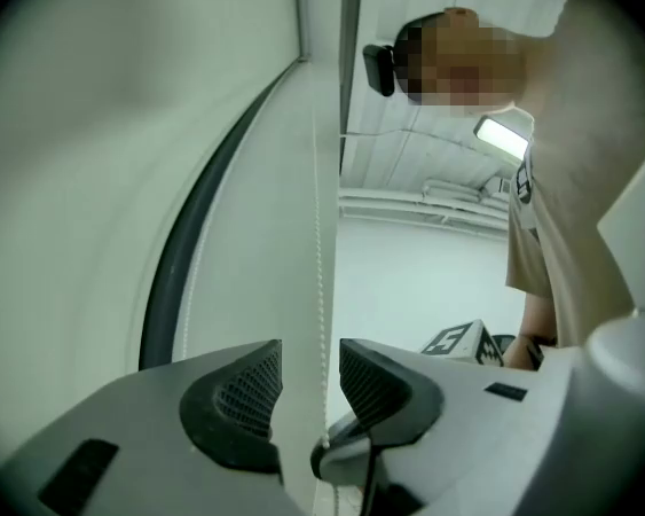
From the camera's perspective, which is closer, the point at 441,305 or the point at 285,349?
the point at 285,349

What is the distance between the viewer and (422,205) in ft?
5.90

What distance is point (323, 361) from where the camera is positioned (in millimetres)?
199

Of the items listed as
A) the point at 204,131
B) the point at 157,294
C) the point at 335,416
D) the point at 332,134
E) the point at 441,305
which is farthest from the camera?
the point at 441,305

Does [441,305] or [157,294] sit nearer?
[157,294]

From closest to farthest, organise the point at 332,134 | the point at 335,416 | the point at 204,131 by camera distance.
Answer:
the point at 204,131 → the point at 332,134 → the point at 335,416

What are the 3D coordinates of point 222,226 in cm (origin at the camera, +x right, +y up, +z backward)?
(-17.1, 5.4, -27.0)

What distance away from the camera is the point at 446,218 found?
2001 millimetres

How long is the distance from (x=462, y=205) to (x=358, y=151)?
1.34m

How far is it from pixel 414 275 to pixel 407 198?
0.88 metres

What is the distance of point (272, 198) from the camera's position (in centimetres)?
28.9

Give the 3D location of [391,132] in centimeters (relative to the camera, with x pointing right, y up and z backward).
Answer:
(65.5, 117.1, -136.7)

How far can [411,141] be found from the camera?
1.42 m

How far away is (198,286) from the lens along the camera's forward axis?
233mm

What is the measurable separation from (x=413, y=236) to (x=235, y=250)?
2273 mm

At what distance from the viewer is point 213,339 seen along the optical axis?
8.15 inches

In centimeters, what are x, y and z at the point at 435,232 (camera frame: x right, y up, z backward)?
(154.4, 34.6, -213.7)

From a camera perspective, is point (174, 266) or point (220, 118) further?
point (220, 118)

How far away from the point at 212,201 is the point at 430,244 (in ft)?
7.88

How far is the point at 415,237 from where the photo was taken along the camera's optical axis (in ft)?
6.87

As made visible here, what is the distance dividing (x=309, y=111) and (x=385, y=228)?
191.3 centimetres

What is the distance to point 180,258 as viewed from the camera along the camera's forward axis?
0.737 feet

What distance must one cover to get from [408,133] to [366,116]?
440 mm
